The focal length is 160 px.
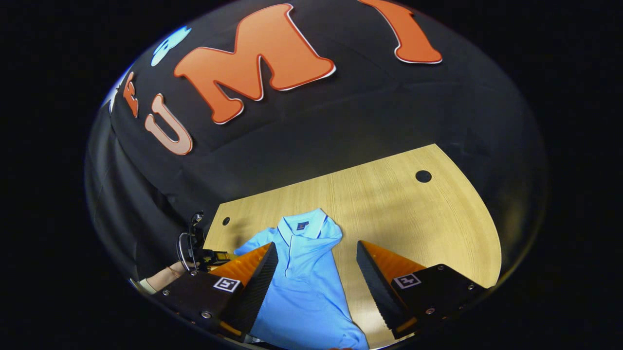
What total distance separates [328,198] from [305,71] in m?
0.44

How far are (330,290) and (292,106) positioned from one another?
0.53 metres

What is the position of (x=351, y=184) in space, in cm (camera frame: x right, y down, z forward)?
(13.4, 2.3, 53.0)

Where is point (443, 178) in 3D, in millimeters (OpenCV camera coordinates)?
(417, -2, 367)

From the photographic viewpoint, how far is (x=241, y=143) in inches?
18.20

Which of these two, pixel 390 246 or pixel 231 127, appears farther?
pixel 231 127

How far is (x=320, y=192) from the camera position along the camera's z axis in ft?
1.85

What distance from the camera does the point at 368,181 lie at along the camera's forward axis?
0.51m

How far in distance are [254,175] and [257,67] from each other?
46.6 centimetres

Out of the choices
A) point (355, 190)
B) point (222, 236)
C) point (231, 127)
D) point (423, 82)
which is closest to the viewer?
point (423, 82)

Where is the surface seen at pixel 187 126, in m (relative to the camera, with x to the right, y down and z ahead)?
(-0.426, -0.202, 0.373)

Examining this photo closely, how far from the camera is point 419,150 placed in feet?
1.62

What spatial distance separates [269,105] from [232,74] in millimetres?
146

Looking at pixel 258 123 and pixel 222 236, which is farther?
pixel 222 236

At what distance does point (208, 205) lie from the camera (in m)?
0.73

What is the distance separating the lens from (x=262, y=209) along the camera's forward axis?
24.69 inches

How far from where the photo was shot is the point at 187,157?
0.50 metres

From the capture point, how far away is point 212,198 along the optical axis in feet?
2.49

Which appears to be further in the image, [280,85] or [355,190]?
[355,190]

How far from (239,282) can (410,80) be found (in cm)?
50.0

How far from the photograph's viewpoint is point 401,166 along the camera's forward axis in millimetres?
488

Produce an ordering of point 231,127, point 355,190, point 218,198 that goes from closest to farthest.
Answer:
point 231,127, point 355,190, point 218,198

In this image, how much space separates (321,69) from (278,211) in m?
0.55
